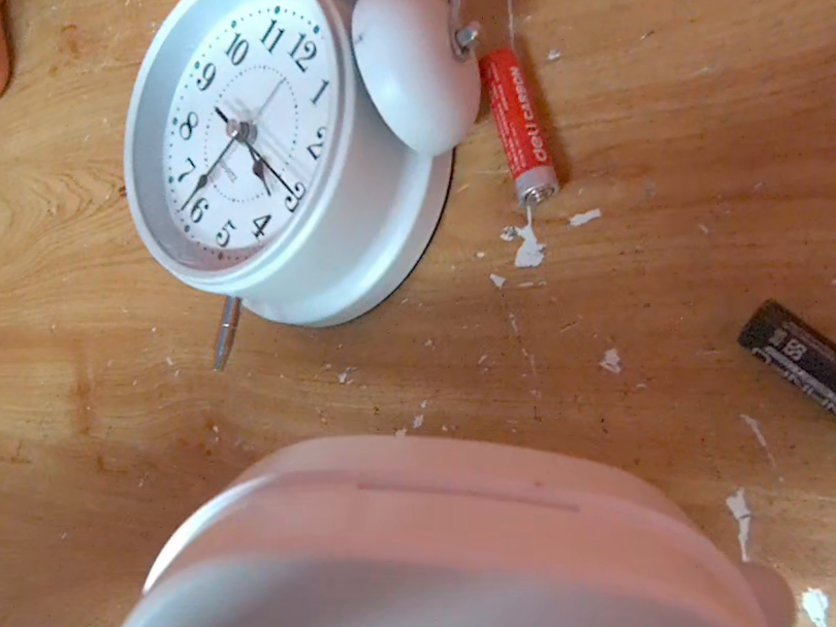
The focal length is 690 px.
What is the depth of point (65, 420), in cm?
35.0
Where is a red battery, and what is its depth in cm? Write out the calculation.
Pixel: (518, 128)
Edge pixels: (495, 49), (542, 201)
Apparent size = sqrt((542 - 495)**2 + (201 - 49)**2) = 159 px
True size ~ 5.0 cm
Depth = focal length * true size / apparent size = 690 * 5.0 / 159 = 21.7 cm
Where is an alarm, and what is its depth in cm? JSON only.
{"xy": [306, 97], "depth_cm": 22.5}
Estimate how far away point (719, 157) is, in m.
0.200
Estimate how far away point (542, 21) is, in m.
0.232
